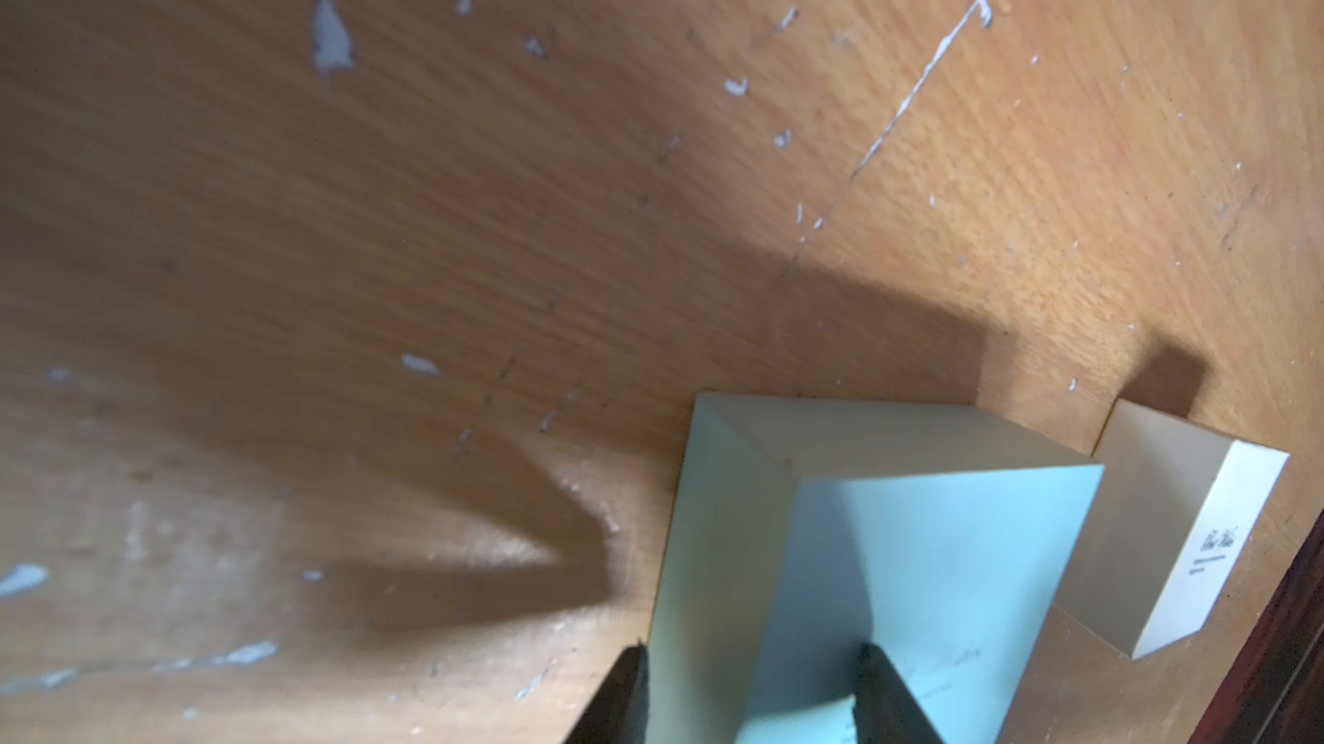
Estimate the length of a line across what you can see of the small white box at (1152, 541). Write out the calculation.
Real span ≈ 8.1 cm
Edges: (1108, 643), (1203, 427)
Span in the image = sqrt((1203 - 1108)^2 + (643 - 427)^2) = 236 px
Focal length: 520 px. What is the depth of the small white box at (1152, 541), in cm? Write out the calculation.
Distance = focal length * real span / span in the image = 520 * 8.1 / 236 = 17.8 cm
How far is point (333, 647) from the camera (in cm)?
8.3
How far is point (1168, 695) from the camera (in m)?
0.400
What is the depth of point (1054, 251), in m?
0.147
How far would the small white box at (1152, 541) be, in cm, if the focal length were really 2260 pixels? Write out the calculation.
Distance = focal length * real span / span in the image = 2260 * 8.1 / 236 = 77.6 cm
